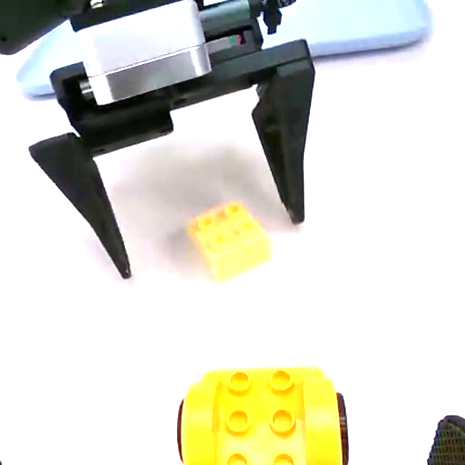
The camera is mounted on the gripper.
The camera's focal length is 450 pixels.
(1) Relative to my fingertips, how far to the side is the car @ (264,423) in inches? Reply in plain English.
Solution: Approximately 0.7 inches right.
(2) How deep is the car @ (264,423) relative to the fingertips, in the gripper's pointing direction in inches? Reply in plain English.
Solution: Around 2.2 inches forward.
